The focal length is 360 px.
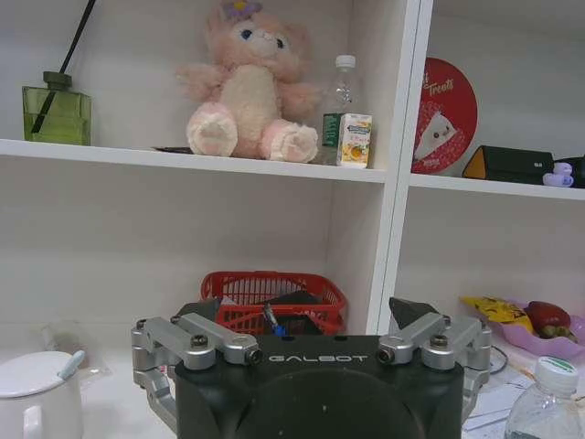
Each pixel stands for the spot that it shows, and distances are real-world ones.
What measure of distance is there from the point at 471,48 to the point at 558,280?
615 mm

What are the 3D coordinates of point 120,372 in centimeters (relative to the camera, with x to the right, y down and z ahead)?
(-26.1, 23.4, 55.3)

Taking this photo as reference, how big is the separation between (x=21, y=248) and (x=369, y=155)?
2.122 ft

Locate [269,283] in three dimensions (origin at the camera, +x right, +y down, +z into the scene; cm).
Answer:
(-3.9, 12.6, 74.5)

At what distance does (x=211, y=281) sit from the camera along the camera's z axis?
27.09 inches

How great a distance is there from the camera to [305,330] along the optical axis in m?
0.564

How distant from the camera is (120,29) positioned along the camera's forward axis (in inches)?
24.47

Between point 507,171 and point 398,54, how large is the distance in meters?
0.366

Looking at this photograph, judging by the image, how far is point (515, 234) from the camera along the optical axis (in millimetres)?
847

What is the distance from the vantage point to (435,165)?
2.268ft

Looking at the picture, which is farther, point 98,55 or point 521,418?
point 98,55

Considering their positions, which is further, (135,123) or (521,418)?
(135,123)

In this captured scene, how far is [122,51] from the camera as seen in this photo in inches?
24.76

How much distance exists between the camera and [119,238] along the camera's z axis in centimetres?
68.3

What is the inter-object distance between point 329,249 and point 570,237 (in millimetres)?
628

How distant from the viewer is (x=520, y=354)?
72.3 centimetres

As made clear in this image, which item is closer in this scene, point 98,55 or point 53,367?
point 53,367

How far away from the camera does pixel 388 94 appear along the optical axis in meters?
0.510

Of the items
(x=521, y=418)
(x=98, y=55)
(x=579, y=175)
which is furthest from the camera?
(x=579, y=175)

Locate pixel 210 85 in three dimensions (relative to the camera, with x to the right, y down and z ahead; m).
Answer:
(-0.123, -0.219, 0.569)

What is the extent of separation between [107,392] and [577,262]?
107.4cm

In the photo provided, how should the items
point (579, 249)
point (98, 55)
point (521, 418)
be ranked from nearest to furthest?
point (521, 418) → point (98, 55) → point (579, 249)

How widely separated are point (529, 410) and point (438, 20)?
0.700 m
